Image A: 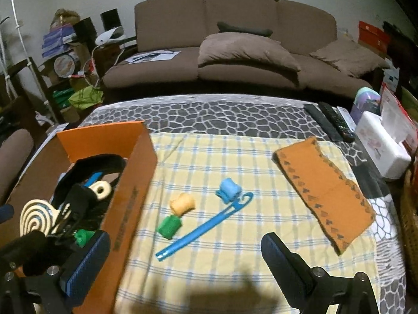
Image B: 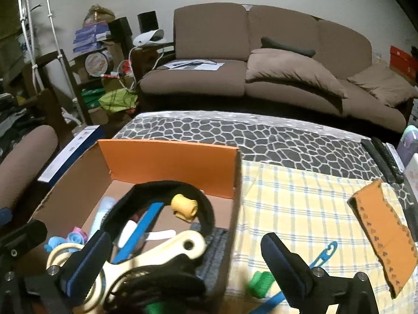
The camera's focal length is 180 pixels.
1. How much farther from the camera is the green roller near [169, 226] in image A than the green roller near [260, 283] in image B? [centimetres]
7.4cm
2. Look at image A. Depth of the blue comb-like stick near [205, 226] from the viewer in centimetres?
roughly 25.3cm
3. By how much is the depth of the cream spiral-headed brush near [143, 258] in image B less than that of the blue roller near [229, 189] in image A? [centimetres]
11.4cm
